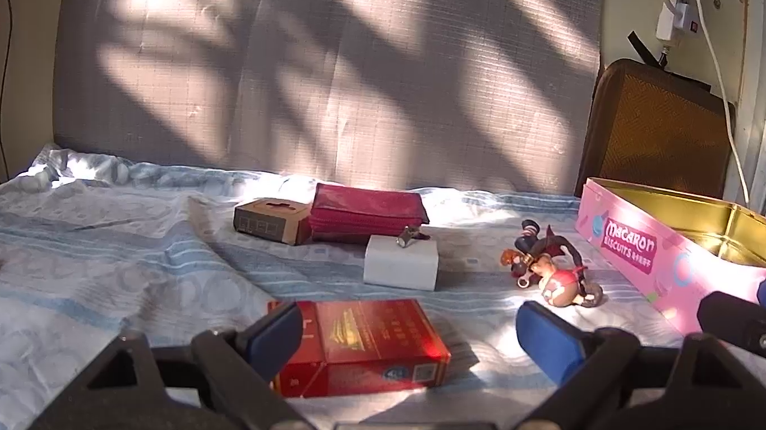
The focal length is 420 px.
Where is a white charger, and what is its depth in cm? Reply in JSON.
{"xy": [402, 269], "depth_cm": 30.3}
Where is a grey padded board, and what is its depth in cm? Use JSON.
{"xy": [321, 22], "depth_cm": 46.2}
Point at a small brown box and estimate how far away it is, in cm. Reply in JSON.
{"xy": [271, 221], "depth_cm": 35.0}
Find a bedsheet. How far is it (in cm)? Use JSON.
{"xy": [97, 274], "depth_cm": 22.2}
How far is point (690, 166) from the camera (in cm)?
60.9
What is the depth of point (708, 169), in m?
0.622
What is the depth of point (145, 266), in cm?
25.2
